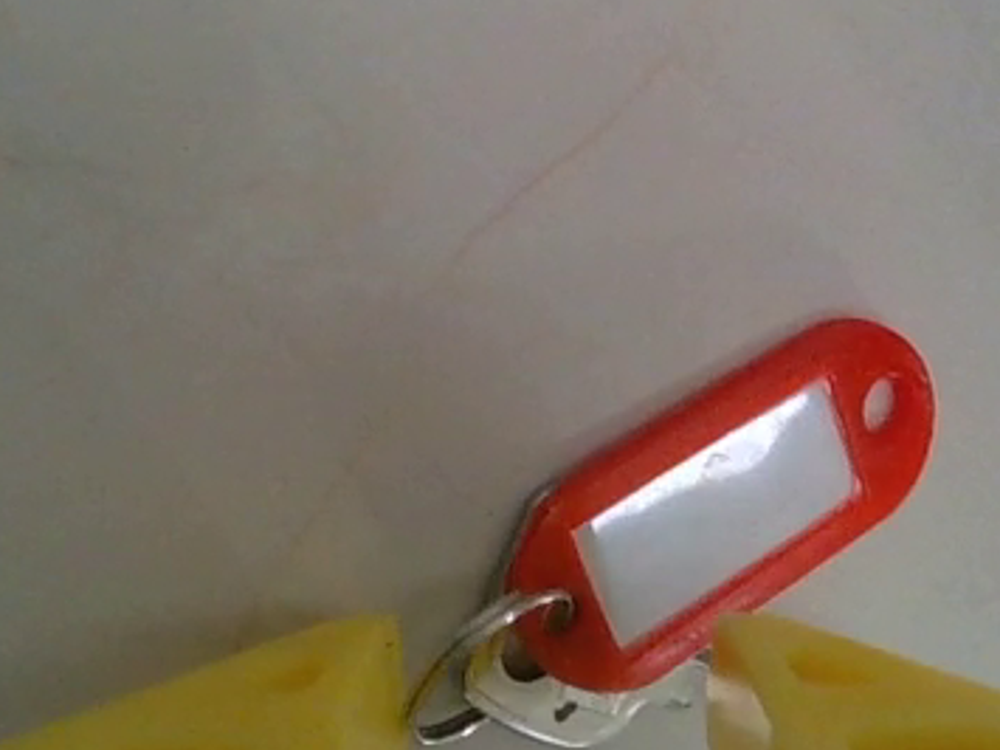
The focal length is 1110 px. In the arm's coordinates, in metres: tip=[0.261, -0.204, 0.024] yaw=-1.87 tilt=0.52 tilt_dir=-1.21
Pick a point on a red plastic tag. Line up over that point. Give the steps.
Red plastic tag: pixel (742, 497)
Going straight down, the gripper lands at: (533, 644)
Gap right in the image ≈ 0.021 m
Gap up in the image ≈ 0.010 m
Image right, in the arm's axes = (cos(yaw), sin(yaw)) = (cos(-1.87), sin(-1.87)) = (-0.295, -0.956)
Image up, in the arm's axes = (-sin(yaw), cos(yaw)) = (0.956, -0.295)
Move = gap right * image right + gap up * image up = 0.021 * (-0.295, -0.956) + 0.010 * (0.956, -0.295) = (0.003, -0.023) m
Target = tip + move = (0.261, -0.204) + (0.003, -0.023) = (0.264, -0.227) m
Length of the move = sqrt(0.003^2 + (-0.023)^2) = 0.023 m
Lined up before the move (within 0.02 m)? 0.023 >= 0.02, so no
